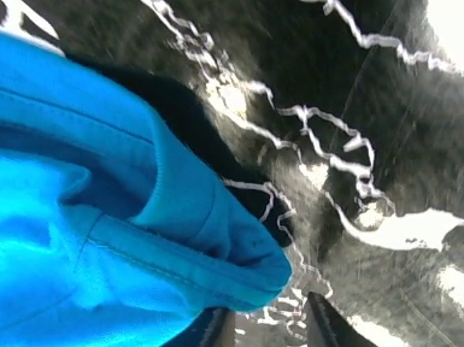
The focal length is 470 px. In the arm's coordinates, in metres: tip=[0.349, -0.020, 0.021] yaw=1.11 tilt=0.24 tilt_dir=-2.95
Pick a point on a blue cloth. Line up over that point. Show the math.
Blue cloth: pixel (59, 236)
Spot straight below the gripper: (269, 303)
Offset right in the picture: about -0.061 m
Offset up in the picture: about 0.024 m
Picture right, in the arm's axes = (cos(yaw), sin(yaw)) = (cos(1.11), sin(1.11)) = (0.445, 0.896)
Picture up, in the arm's axes = (-sin(yaw), cos(yaw)) = (-0.896, 0.445)
Move = offset right * picture right + offset up * picture up = -0.061 * (0.445, 0.896) + 0.024 * (-0.896, 0.445) = (-0.049, -0.044) m
Target = tip + move = (0.349, -0.020) + (-0.049, -0.044) = (0.300, -0.064) m
Length of the move = sqrt((-0.049)^2 + (-0.044)^2) = 0.066 m
Already lined up (within 0.02 m)? 0.066 >= 0.02, so no
